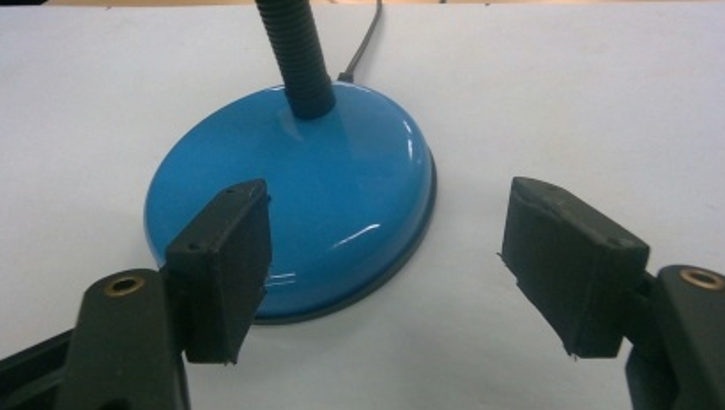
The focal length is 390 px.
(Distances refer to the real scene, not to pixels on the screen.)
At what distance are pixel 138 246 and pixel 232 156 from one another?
0.218 ft

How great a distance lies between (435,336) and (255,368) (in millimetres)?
69

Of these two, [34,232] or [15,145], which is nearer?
[34,232]

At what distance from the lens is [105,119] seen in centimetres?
27.4

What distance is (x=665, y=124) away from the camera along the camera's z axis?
0.20 metres

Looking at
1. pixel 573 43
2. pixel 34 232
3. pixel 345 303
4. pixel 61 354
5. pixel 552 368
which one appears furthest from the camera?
pixel 573 43

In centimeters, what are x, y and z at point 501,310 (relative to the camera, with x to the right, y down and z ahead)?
(5.3, 4.0, 14.5)

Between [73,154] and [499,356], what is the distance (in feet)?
0.92

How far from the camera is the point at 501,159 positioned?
0.20 metres

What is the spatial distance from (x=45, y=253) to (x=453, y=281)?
8.06 inches

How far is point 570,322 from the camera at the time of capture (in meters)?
0.08

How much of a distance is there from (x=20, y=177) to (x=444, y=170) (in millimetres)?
263

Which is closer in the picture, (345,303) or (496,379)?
(496,379)

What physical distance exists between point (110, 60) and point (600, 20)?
39.6 centimetres

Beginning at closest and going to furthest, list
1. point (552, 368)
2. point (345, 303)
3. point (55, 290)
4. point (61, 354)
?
point (61, 354) → point (552, 368) → point (345, 303) → point (55, 290)

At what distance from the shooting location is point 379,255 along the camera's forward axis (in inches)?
5.96

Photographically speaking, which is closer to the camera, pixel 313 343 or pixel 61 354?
pixel 61 354

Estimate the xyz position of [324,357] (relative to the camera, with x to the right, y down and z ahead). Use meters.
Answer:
(-0.014, 0.057, 0.142)

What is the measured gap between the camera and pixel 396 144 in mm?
177

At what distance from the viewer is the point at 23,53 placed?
376 millimetres

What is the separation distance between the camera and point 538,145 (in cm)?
19.8

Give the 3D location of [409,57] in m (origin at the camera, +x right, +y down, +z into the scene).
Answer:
(0.033, -0.104, 0.271)

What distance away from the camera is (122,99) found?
0.29m
